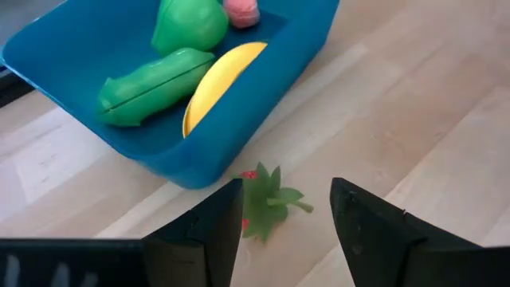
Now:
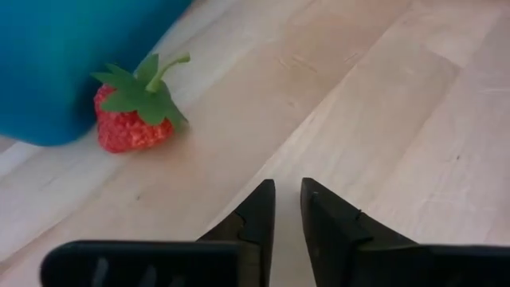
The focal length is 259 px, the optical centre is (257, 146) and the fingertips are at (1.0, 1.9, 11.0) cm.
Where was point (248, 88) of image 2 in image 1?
[343, 156]
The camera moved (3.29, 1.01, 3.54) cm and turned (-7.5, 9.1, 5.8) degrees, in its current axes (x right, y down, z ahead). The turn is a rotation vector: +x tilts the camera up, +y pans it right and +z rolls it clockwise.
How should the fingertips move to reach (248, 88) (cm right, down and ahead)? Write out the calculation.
Match in image 1: (343, 156)
Lens distortion: small
With the camera's turn undone = (343, 156) rotated by (7.5, -9.1, -5.8) degrees = (298, 116)
Parallax in x = 298 − 248 = 50 px
Pixels from centre = 298 − 257 = 41 px
Depth = (focal length × move right − pixels from centre × move ahead) ÷ parallax = (259 × 3.29 − 41 × 3.54) ÷ 50 = (852.11 − 145.14) ÷ 50 = 706.97 ÷ 50 = 14.1 cm
Right of the camera = (x − centre x) × depth ÷ focal length = (248 − 257) × 14.1 ÷ 259 = -0.5 cm
Down from the camera = (y − centre y) × depth ÷ focal length = (88 − 146) × 14.1 ÷ 259 = -3.2 cm
Offset = (right, down, depth) − fingertips = (-0.5, -3.2, 14.1) − (1.0, 1.9, 11.0) = (-1.5, -5.1, 3.1) cm
Would the fingertips close on that exact spot? no
